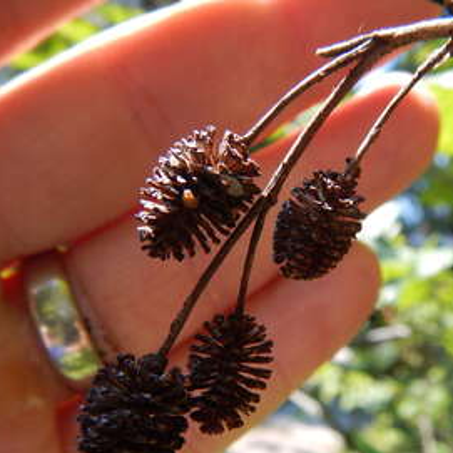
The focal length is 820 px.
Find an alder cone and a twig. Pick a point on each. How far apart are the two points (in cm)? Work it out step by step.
Alder cone: pixel (132, 425), depth: about 10.9 cm
Twig: pixel (268, 191), depth: about 10.7 cm
Offset across the image: about 3.6 cm
Depth offset = 10.9 - 10.7 = 0.2 cm
Straight-line distance = sqrt(offset across the image^2 + depth offset^2) = sqrt(3.6^2 + 0.2^2) = 3.6 cm
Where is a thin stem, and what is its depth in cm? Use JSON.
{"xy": [408, 34], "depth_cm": 10.4}
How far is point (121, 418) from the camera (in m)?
0.109
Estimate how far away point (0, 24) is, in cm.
16.3
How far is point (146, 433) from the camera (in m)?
0.108
